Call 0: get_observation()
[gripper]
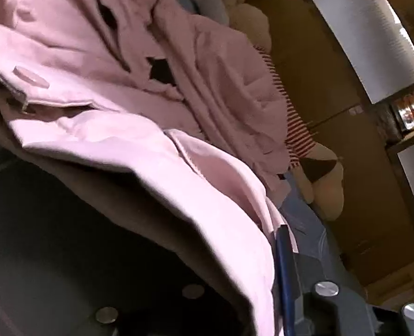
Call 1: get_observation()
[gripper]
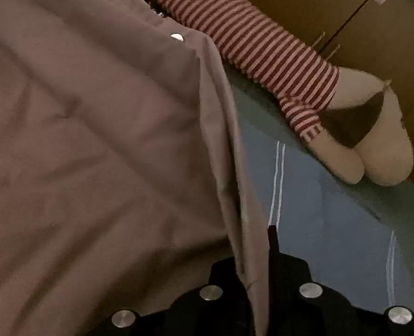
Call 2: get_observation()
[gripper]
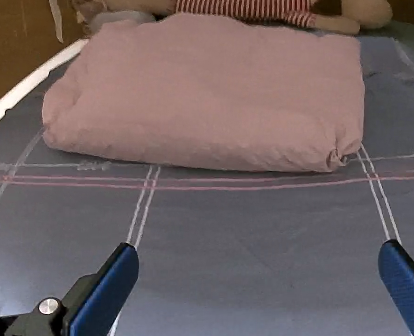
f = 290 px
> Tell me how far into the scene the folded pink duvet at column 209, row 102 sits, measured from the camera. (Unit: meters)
0.375 m.
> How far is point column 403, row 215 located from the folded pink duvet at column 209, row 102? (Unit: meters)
0.297 m.
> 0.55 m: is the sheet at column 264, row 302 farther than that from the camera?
No.
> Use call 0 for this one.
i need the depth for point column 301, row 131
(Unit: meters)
1.192 m.
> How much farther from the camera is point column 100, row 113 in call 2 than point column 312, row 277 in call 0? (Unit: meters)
0.320 m.
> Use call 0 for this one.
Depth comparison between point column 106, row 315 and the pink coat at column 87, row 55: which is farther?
The pink coat at column 87, row 55.
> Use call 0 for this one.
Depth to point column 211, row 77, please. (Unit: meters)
0.438 m.
